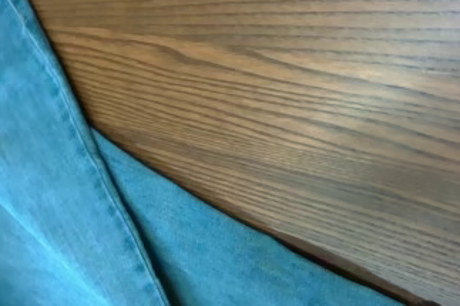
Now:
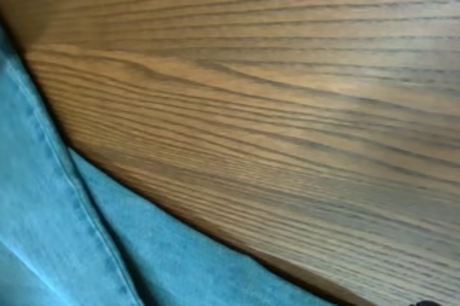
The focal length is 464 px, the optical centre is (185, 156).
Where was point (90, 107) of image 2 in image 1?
[116, 89]
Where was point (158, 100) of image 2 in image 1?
[187, 83]
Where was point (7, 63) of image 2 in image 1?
[35, 44]
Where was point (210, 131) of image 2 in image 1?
[237, 114]
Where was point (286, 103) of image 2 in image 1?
[315, 88]
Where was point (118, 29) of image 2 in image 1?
[151, 14]
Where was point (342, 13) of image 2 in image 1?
[374, 5]
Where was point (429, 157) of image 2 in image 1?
[450, 141]
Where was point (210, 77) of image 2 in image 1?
[240, 62]
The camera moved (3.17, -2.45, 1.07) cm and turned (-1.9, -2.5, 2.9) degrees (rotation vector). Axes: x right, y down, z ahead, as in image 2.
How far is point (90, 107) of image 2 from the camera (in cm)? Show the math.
Match in image 1: (116, 89)
Lens distortion: small
Corrected for the turn = (116, 89) rotated by (1.9, 2.5, -2.9) degrees = (133, 77)
Disparity in x = 133 − 90 = 43 px
Pixels from centre = 133 − 185 = -52 px
Depth = (focal length × move right − pixels from centre × move ahead) / disparity = (464 × 3.17 − (-52) × 1.07) / 43 = (1470.88 − (-55.64)) / 43 = 1526.52 / 43 = 35.5 cm
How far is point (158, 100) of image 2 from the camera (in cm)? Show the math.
Match in image 1: (187, 83)
Lens distortion: small
Corrected for the turn = (187, 83) rotated by (1.9, 2.5, -2.9) degrees = (203, 67)
Disparity in x = 203 − 158 = 45 px
Pixels from centre = 203 − 185 = 18 px
Depth = (focal length × move right − pixels from centre × move ahead) / disparity = (464 × 3.17 − 18 × 1.07) / 45 = (1470.88 − 19.26) / 45 = 1451.62 / 45 = 32.3 cm
